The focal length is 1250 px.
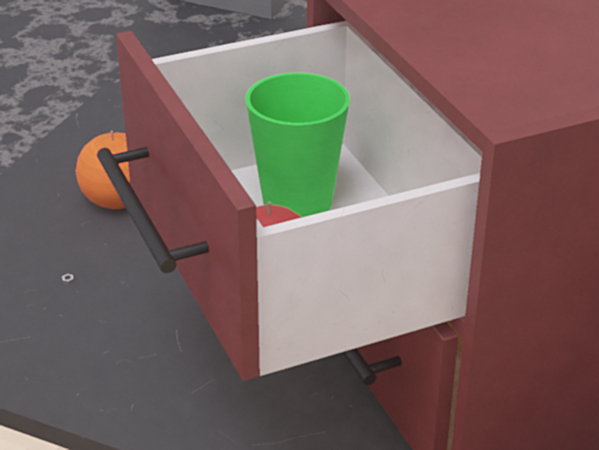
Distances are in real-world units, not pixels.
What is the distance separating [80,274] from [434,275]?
17.78 inches

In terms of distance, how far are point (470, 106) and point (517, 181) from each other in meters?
0.06

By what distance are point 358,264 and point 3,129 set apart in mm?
2126

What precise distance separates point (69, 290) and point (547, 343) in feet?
1.55

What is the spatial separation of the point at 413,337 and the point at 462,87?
200mm

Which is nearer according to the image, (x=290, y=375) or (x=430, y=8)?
(x=430, y=8)

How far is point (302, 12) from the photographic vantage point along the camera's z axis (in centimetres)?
327.2

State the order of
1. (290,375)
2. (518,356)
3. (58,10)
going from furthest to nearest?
1. (58,10)
2. (290,375)
3. (518,356)

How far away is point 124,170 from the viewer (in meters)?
1.21

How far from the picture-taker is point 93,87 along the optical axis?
2.95m

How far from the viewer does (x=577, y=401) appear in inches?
37.01

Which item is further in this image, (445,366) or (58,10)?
(58,10)

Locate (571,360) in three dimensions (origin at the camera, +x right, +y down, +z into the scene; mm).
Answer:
(198, 99, 909)

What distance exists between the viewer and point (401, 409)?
3.185 ft

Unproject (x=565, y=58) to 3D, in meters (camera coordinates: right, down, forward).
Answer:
(0.182, -0.113, 0.850)

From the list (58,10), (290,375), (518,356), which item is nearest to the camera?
(518,356)

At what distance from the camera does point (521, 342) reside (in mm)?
874

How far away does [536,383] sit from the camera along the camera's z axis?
0.91 metres

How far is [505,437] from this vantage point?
92.7 cm

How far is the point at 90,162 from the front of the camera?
3.997 feet

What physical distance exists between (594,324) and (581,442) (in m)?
0.12

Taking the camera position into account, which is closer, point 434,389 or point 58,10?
point 434,389

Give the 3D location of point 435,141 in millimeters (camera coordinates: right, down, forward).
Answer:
(96, -59, 882)
